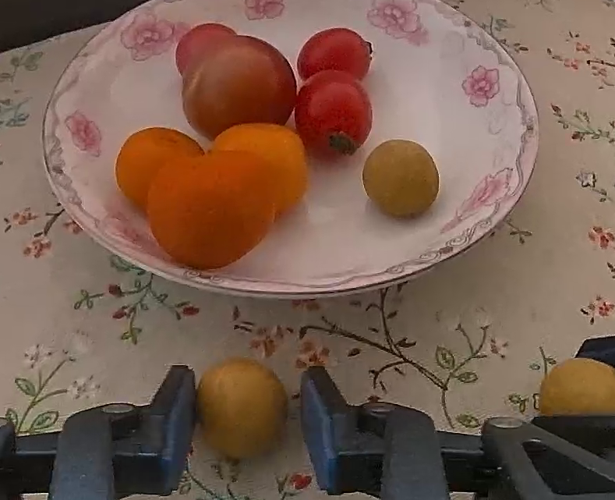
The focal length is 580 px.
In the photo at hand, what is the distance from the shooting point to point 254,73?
0.654 feet

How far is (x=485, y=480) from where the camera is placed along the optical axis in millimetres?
94

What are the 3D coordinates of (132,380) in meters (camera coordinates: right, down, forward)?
(-0.054, 0.040, 0.172)

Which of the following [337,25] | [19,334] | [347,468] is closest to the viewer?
[347,468]

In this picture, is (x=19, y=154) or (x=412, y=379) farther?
(x=19, y=154)

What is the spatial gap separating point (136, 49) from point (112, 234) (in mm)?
112

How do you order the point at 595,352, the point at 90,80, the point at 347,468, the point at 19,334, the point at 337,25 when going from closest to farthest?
the point at 347,468 → the point at 595,352 → the point at 19,334 → the point at 90,80 → the point at 337,25

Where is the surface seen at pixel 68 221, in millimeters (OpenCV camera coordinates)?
(-91, -11, 210)

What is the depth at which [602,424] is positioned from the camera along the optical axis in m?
0.126

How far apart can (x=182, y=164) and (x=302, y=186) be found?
0.047 metres

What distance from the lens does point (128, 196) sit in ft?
0.614

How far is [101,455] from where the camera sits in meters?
0.084

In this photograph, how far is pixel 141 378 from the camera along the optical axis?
17.2cm

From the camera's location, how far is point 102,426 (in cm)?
9.5

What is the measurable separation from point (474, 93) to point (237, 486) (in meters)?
0.171

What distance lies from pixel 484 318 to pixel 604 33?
0.213 metres

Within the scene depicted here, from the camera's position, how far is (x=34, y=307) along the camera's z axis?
18.6cm

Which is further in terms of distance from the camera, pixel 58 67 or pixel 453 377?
pixel 58 67

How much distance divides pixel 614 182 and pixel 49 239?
230 mm

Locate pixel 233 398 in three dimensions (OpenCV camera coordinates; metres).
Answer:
(-0.019, 0.038, 0.146)

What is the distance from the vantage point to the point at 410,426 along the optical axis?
0.341ft

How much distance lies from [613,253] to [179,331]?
162 millimetres
